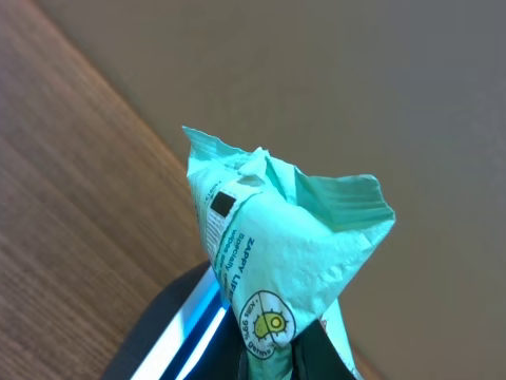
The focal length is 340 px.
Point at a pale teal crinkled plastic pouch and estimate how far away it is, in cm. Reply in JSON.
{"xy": [294, 227], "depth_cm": 7.7}
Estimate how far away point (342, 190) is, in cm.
8.5
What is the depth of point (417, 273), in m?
0.27
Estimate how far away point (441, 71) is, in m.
0.20
